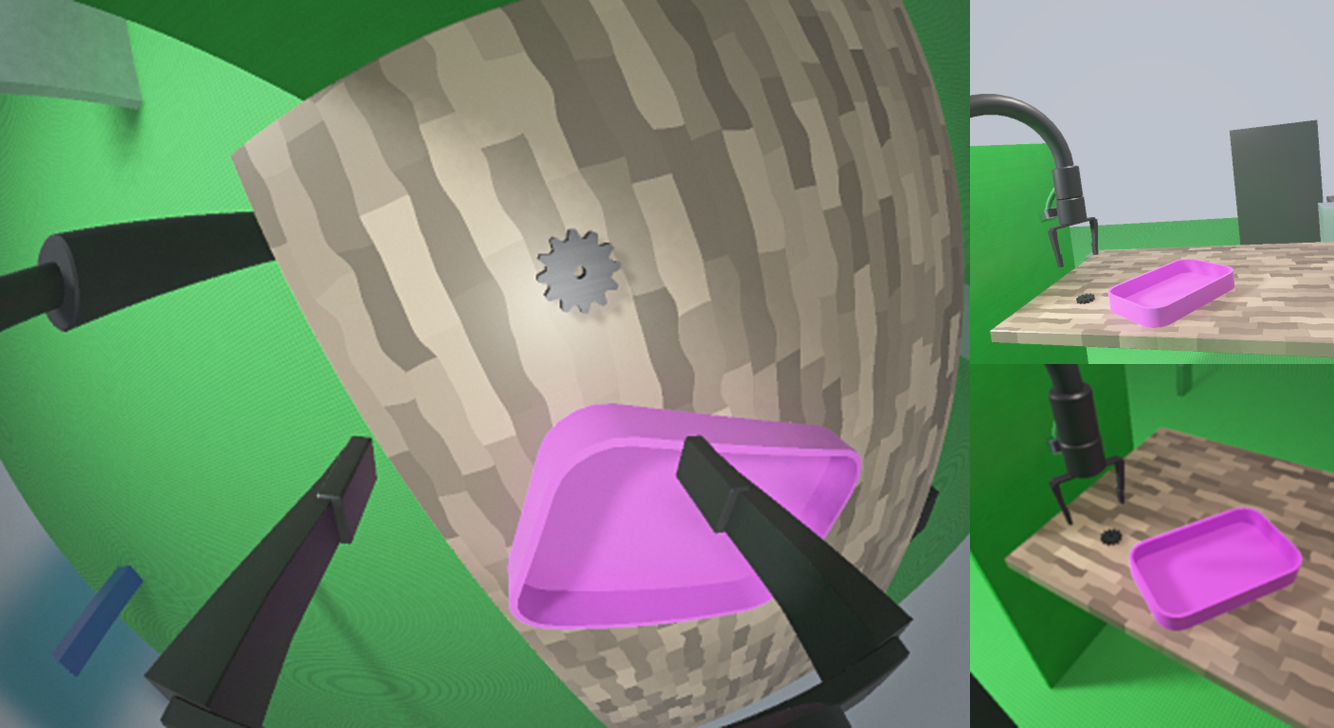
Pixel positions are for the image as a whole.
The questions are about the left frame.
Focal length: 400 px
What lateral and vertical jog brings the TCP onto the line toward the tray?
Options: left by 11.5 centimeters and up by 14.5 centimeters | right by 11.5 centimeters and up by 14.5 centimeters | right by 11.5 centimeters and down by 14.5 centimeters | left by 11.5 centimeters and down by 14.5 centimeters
right by 11.5 centimeters and down by 14.5 centimeters

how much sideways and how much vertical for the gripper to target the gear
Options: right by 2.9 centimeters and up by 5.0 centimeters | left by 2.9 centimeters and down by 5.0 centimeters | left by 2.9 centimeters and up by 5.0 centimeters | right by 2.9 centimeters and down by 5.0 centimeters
right by 2.9 centimeters and up by 5.0 centimeters

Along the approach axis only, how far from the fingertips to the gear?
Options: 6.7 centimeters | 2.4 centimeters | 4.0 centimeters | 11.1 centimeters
11.1 centimeters

